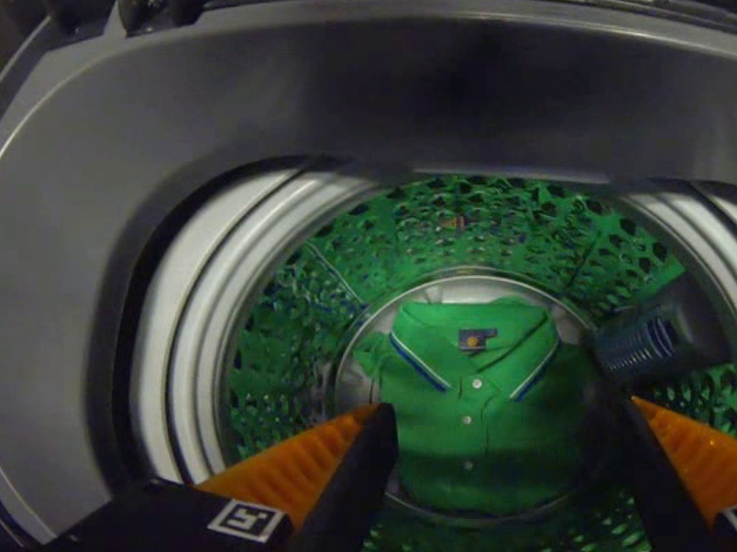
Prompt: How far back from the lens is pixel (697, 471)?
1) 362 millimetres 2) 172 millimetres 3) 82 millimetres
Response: 3) 82 millimetres

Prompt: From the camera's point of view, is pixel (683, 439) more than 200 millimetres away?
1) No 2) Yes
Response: 1) No

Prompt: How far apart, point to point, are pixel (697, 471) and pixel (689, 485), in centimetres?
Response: 0.8 centimetres

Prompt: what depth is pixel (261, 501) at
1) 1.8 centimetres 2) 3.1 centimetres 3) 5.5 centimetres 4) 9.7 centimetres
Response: 4) 9.7 centimetres

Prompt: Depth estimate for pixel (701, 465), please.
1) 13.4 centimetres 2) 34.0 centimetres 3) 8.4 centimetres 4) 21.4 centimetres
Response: 3) 8.4 centimetres

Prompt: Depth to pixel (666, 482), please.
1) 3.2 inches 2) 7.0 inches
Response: 1) 3.2 inches

